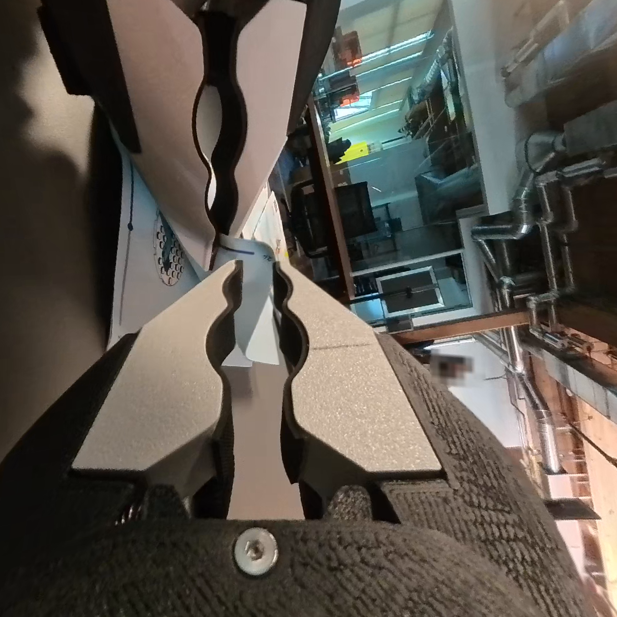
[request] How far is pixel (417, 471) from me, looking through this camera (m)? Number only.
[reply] 0.068
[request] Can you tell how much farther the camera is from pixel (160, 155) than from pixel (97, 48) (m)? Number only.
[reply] 0.025
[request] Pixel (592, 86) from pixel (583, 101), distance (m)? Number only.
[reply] 0.156
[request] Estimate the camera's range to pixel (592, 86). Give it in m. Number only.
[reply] 3.734
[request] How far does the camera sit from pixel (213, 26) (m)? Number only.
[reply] 0.114
